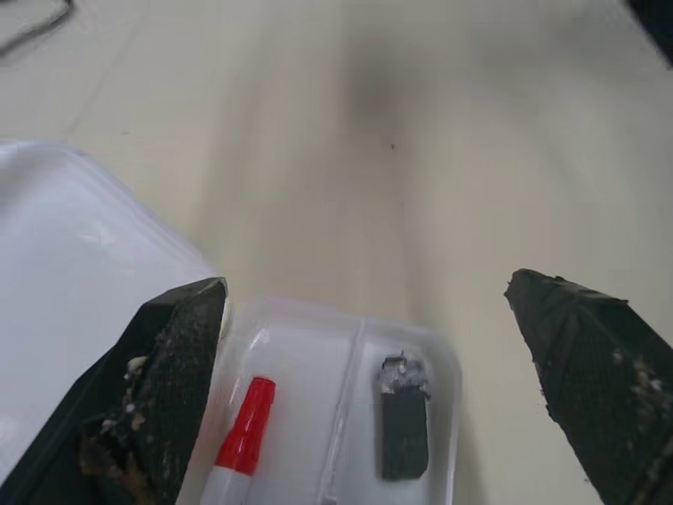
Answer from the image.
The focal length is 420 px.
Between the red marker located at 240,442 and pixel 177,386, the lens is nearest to pixel 177,386.
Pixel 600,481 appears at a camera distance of 7.0 centimeters.
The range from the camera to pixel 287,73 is 30.2 centimeters.
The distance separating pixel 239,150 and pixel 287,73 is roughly 8.7 centimeters.
